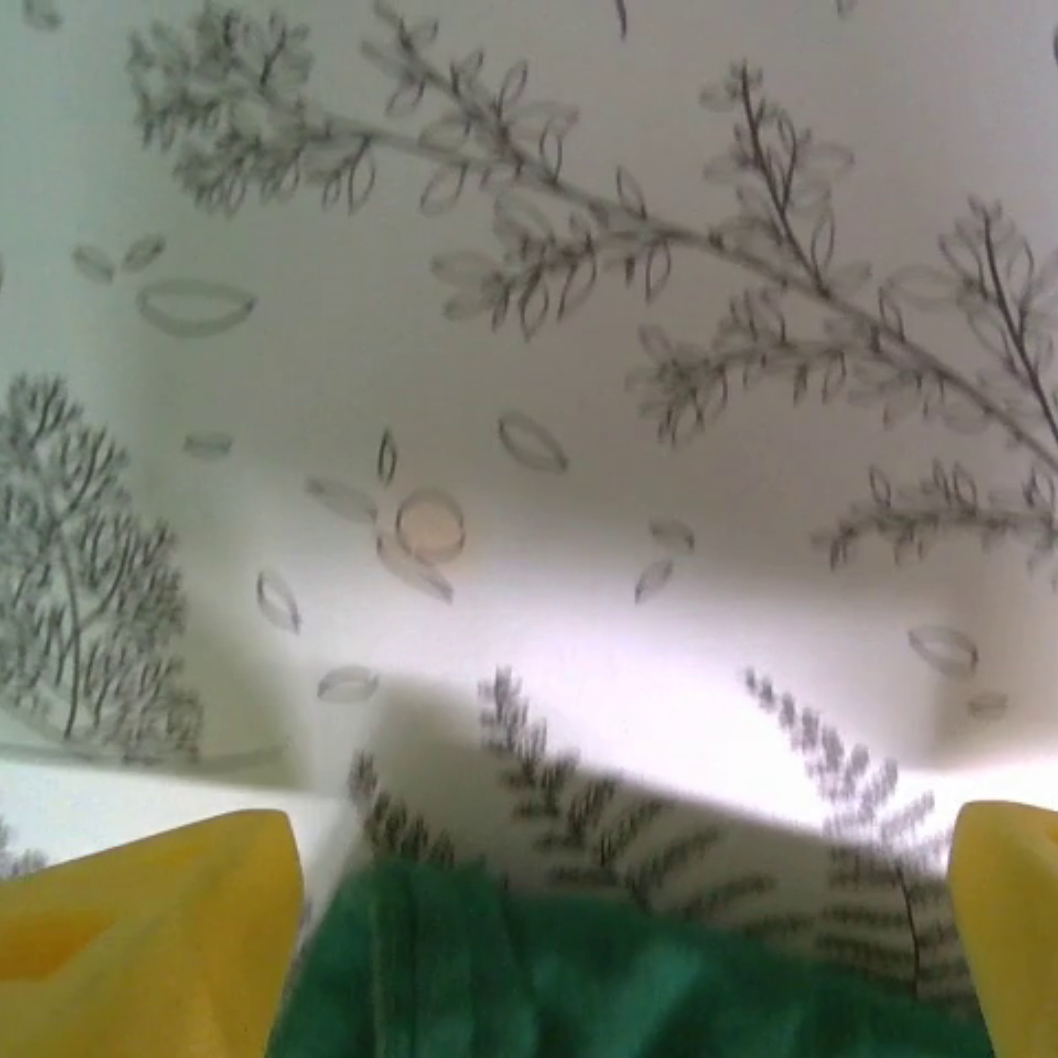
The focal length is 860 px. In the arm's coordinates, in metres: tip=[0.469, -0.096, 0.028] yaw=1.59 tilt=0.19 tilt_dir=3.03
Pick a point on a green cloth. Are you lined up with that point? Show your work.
Green cloth: pixel (430, 964)
Where the gripper would land: (620, 797)
Gap right in the image ≈ -0.021 m
Gap up in the image ≈ -0.015 m
Image right, in the arm's axes = (cos(yaw), sin(yaw)) = (cos(1.59), sin(1.59)) = (-0.019, 1.000)
Image up, in the arm's axes = (-sin(yaw), cos(yaw)) = (-1.000, -0.019)
Move = gap right · image right + gap up · image up = -0.021 · (-0.019, 1.000) + (-0.015) · (-1.000, -0.019) = (0.015, -0.021) m
New position = tip + move = (0.469, -0.096) + (0.015, -0.021) = (0.484, -0.117) m
Distance to move = √(0.015² + (-0.021)²) = 0.026 m
Lined up (within 0.02 m)? 0.026 ≥ 0.02, so no
